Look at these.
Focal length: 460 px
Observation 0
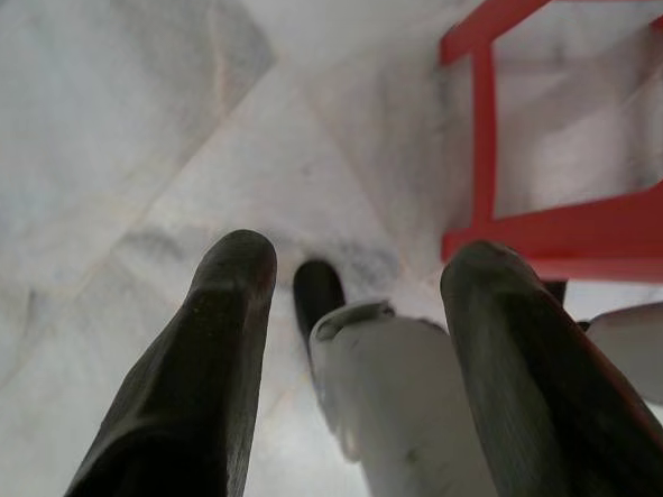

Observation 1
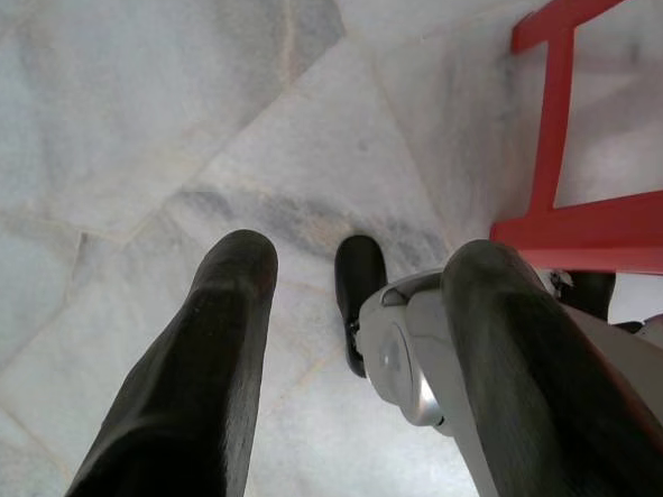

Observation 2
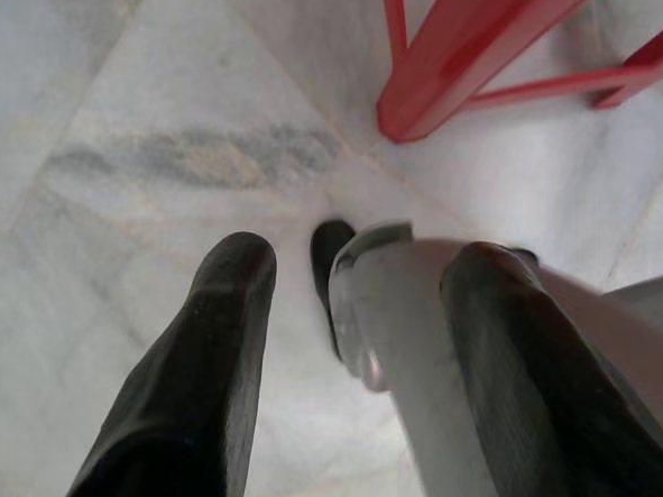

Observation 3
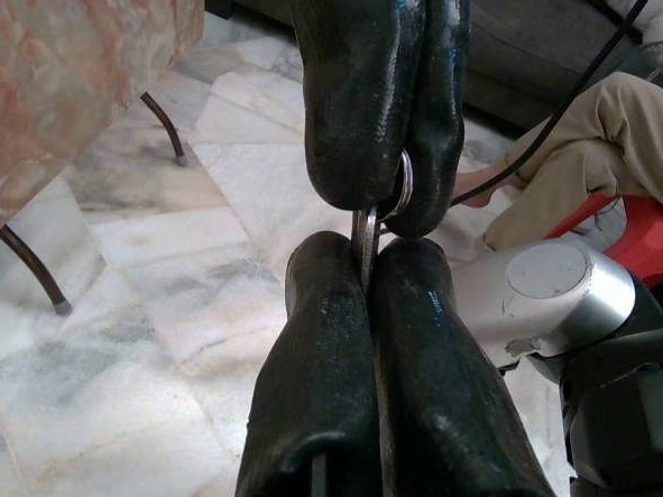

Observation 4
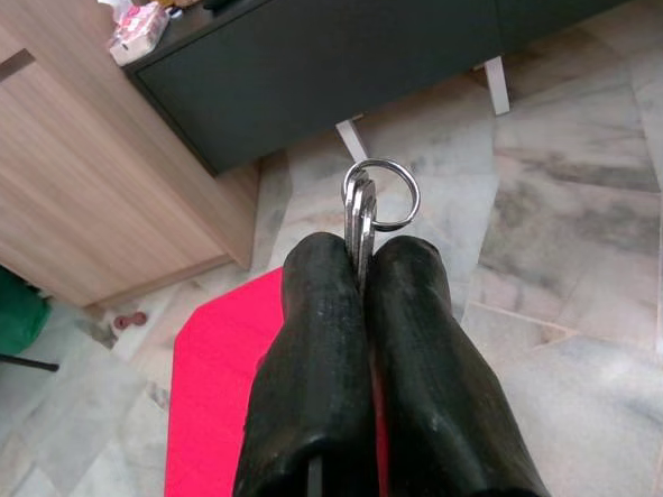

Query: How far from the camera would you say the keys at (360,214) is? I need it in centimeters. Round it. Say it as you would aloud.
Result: nine centimetres
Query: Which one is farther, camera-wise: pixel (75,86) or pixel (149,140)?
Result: pixel (149,140)
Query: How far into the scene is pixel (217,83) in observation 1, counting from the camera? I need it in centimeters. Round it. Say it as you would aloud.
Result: sixty-three centimetres
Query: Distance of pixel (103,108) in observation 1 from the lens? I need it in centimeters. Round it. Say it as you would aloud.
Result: sixty-four centimetres
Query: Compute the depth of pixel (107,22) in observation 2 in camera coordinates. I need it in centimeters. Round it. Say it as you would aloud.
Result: fifty-nine centimetres
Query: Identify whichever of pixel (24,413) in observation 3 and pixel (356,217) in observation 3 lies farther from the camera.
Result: pixel (24,413) in observation 3
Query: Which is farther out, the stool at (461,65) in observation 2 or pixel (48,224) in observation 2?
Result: pixel (48,224) in observation 2
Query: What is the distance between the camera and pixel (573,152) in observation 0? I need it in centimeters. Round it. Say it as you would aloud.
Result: sixty-five centimetres
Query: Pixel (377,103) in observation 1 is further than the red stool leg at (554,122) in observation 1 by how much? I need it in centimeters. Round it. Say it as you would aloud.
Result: twelve centimetres
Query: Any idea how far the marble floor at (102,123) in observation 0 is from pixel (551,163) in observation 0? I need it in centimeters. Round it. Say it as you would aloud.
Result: sixty-three centimetres
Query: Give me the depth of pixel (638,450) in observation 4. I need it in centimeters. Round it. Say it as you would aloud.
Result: sixty-seven centimetres
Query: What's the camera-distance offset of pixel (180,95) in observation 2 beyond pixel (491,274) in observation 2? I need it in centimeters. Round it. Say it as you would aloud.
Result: fifty-two centimetres
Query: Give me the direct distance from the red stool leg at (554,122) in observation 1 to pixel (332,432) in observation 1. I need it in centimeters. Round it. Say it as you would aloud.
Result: fifty-one centimetres
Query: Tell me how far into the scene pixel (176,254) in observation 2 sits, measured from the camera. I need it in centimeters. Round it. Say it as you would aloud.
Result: sixty-two centimetres
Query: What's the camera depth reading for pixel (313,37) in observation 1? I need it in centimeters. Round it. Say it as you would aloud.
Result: sixty-three centimetres
